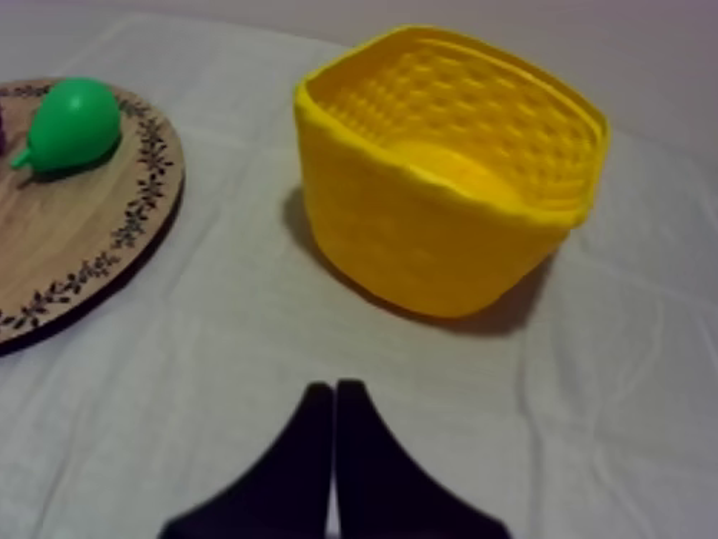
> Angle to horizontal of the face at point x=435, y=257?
85°
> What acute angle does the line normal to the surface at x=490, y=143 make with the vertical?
78°
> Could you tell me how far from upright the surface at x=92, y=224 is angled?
79°
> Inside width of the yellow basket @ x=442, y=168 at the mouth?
21 cm
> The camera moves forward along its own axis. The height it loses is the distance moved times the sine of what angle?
46°
